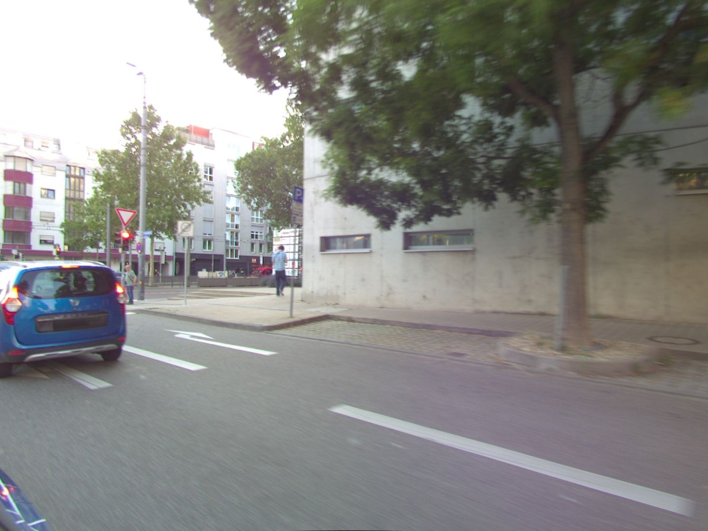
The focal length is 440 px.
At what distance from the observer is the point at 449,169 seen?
30.2ft

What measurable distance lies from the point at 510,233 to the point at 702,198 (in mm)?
3914

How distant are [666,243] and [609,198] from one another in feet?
13.4

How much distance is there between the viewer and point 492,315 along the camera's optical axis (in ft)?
36.9

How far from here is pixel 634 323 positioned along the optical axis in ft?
31.1

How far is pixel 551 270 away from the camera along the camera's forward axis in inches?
421

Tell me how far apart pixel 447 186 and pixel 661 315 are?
553cm

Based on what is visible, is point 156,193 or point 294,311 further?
point 156,193

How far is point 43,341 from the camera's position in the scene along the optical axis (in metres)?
6.02

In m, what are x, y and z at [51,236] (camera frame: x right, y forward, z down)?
(-36.92, 53.60, -3.39)

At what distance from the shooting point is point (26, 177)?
5115cm

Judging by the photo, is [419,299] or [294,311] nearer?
[419,299]

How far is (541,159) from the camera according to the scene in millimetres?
7667

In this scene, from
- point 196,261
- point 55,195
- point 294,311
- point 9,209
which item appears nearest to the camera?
point 294,311

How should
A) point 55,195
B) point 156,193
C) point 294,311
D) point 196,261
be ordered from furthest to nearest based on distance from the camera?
point 196,261
point 55,195
point 156,193
point 294,311

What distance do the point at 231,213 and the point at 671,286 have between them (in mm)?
69169

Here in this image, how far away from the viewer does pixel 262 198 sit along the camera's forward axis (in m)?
50.9

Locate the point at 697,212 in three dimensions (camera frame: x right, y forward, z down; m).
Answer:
(7.30, 9.44, -1.10)

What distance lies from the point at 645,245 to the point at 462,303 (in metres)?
4.32

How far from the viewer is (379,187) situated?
1071cm

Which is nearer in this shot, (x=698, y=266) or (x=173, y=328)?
(x=698, y=266)

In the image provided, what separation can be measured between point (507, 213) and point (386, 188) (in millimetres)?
3278

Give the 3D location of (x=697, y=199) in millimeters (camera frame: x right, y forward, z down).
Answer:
(7313, 9443, -1357)
